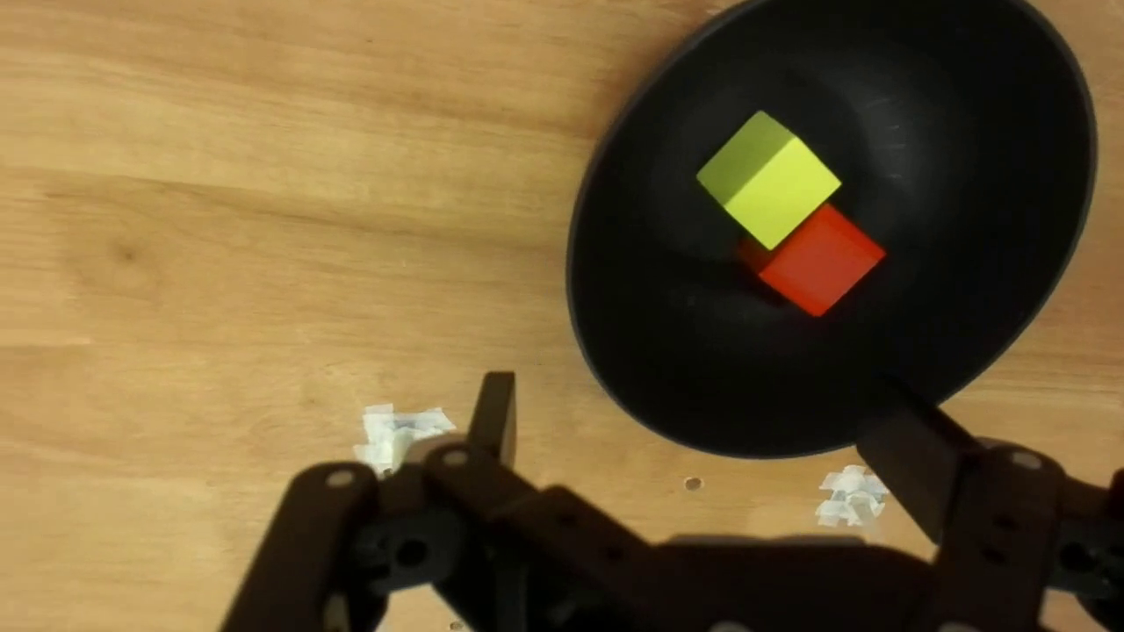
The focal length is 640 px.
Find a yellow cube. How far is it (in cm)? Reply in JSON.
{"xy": [767, 178], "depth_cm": 22.4}
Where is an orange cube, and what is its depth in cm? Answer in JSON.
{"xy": [825, 257], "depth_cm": 24.3}
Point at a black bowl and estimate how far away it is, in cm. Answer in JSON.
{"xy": [926, 90], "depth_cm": 22.6}
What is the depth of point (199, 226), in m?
0.25
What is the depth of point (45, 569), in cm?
33.6
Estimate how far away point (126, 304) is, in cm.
26.4
